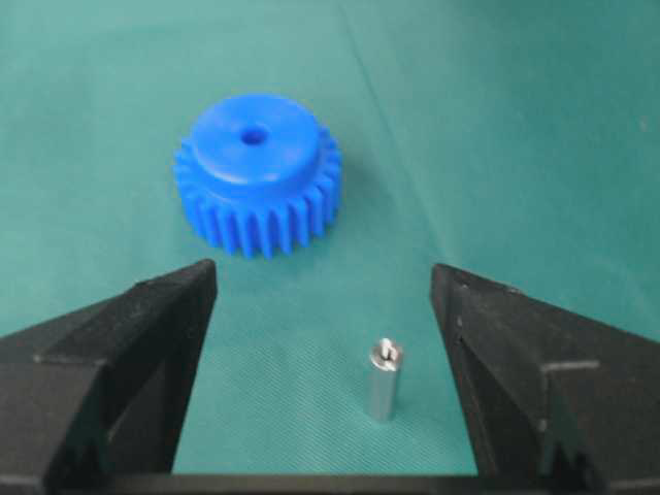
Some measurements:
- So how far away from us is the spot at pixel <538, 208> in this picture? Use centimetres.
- 33.8 centimetres
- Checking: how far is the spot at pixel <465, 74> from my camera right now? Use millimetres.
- 405 millimetres
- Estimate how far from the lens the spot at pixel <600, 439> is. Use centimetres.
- 8.2 centimetres
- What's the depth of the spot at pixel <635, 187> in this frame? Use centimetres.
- 34.6 centimetres
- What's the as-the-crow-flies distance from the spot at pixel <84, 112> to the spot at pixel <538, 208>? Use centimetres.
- 25.9 centimetres
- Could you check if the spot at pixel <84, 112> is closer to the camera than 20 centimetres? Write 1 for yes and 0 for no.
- 0
